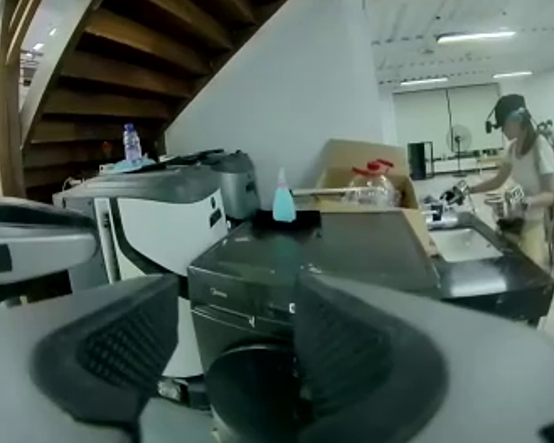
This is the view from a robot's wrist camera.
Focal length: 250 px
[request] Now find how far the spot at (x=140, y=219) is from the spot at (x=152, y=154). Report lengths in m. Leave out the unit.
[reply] 1.6
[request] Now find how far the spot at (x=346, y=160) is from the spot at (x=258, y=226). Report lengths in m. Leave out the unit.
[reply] 1.1
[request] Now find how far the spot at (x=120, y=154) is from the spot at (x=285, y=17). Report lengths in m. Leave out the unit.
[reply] 1.7
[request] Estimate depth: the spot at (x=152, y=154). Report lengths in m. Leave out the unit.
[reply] 2.2
